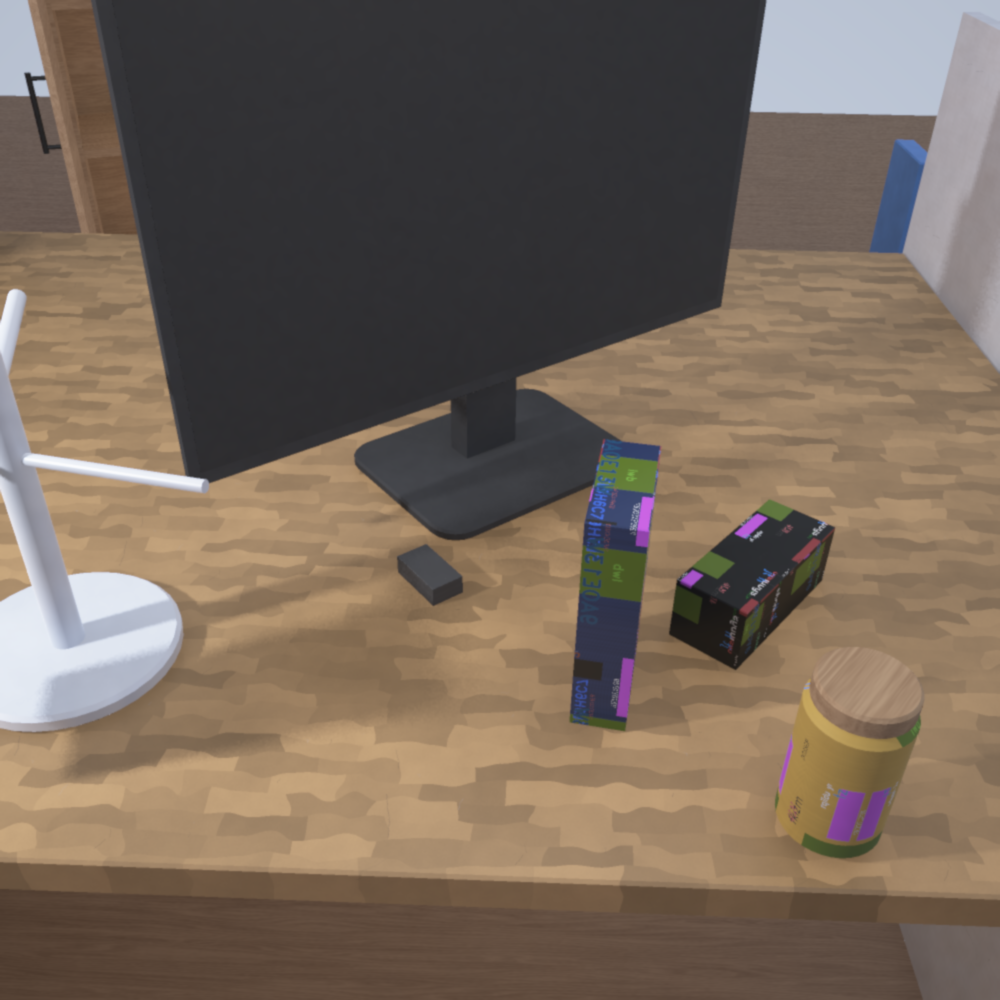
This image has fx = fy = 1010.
Along the camera's viewing axis, the block at pixel (430, 574) is 30.1 inches out.
From the lens, the jar at pixel (848, 751) is about 20.8 inches away.
The camera is separated from the box at pixel (750, 583) by 27.6 inches.
Looking at point (514, 990) and point (26, 658), the camera sits closer to point (26, 658).
From the viewpoint of this photo, point (168, 533) is 32.7 inches away.
The z-distance from the camera to point (142, 682) is 26.5 inches.
The image puts point (34, 731) at a depth of 25.5 inches.
Ranking point (137, 50) and point (932, 725) by depth, the farther comes out as point (932, 725).
